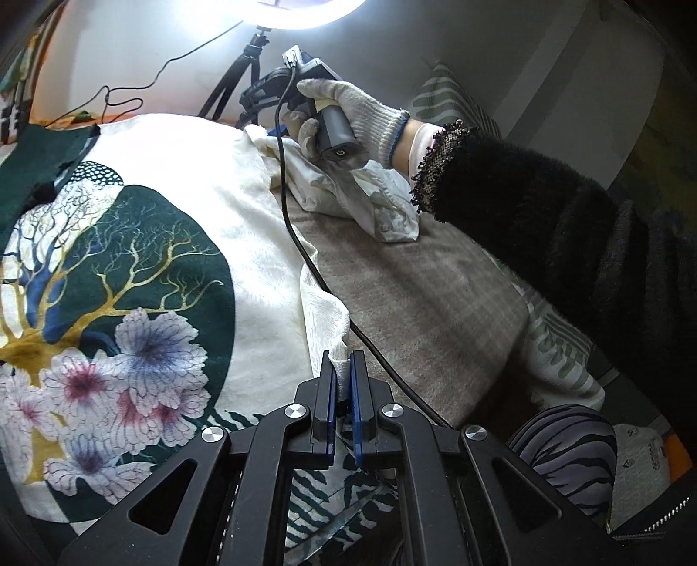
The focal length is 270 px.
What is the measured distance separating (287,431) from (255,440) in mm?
10

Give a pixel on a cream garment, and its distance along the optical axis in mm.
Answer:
(183, 170), 217 mm

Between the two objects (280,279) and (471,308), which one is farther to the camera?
(471,308)

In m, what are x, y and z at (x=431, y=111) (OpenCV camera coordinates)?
(0.229, -0.473, 0.570)

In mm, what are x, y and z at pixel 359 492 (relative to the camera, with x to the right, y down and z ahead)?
(7, 100, 104)

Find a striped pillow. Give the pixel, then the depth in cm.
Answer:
(453, 100), 54.2 cm

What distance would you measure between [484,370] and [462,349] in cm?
3.5

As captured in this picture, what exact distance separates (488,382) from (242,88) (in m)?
0.570

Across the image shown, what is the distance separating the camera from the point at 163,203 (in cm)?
17.2

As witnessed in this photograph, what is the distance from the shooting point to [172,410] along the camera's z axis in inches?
3.62

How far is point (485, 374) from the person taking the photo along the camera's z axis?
227mm

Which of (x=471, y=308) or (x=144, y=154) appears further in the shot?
(x=471, y=308)

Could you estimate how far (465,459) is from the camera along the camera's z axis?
5.6 centimetres

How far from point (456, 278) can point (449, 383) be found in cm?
18.3

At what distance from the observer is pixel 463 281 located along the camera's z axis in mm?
348

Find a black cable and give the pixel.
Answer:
[304,253]

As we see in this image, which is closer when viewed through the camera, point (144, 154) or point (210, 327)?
point (210, 327)

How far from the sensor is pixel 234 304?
14.7 centimetres

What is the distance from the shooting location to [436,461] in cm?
5.4

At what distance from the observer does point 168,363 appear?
10.5cm
